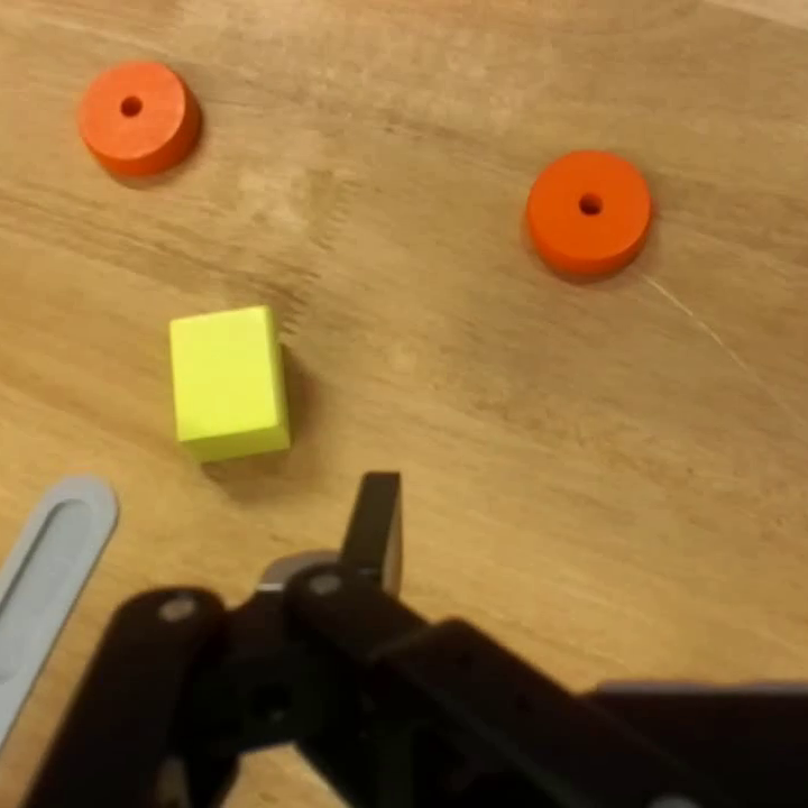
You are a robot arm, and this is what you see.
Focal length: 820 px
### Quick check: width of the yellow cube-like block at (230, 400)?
about 2.9 centimetres

